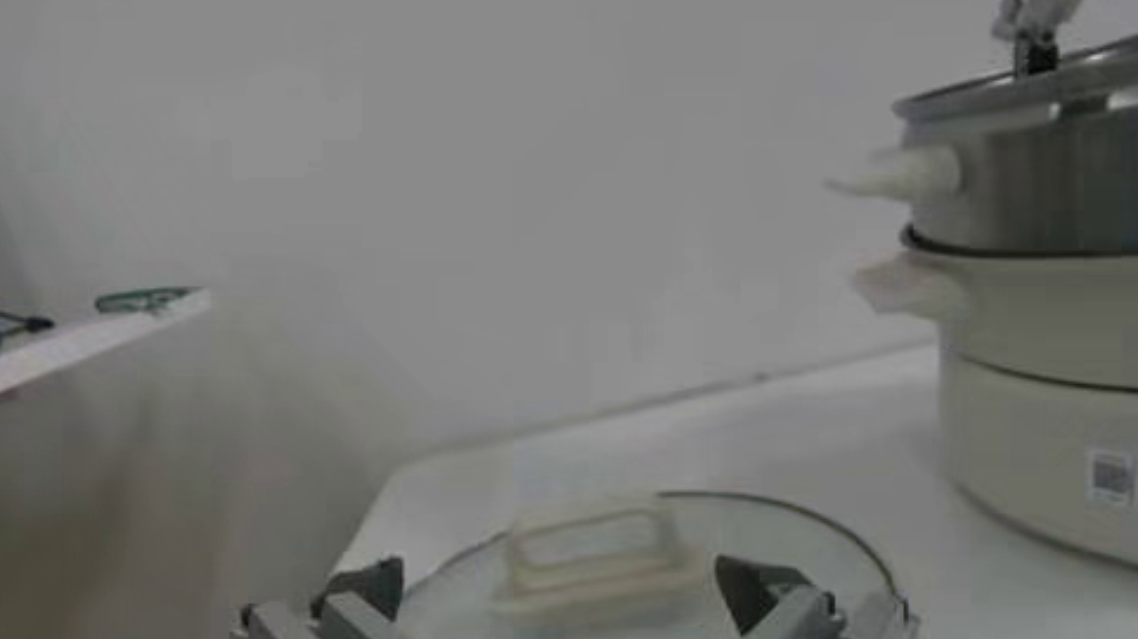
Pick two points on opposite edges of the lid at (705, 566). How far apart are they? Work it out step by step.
Real span ≈ 26.8 cm
Endpoints: (435, 574), (882, 561)
Span in pixels = √((882 - 435)² + (574 - 561)²) = 447 px
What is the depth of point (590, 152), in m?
0.680
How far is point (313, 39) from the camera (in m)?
0.673
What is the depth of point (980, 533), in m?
0.402
